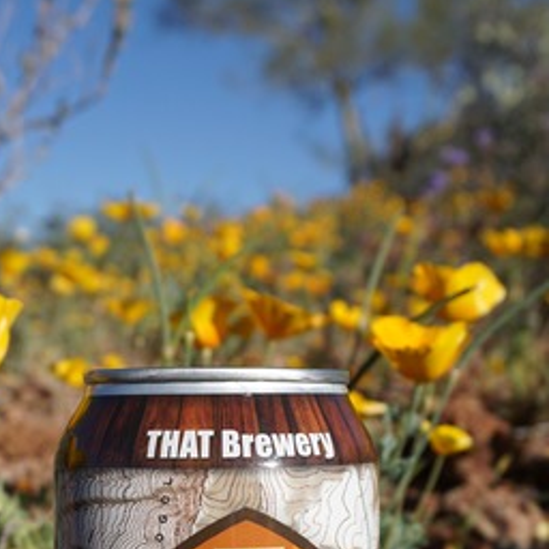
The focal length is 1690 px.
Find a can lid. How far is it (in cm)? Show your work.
Pixel: (215, 380)
Edges: (86, 380), (348, 380)
Apparent size = 348 - 86 = 262 px
Actual size: about 5.2 cm
Distance from the camera = focal length * actual size / apparent size = 1690 * 5.2 / 262 = 33.5 cm
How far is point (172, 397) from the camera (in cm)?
33.3
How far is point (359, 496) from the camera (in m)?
0.341
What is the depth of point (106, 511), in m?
0.333
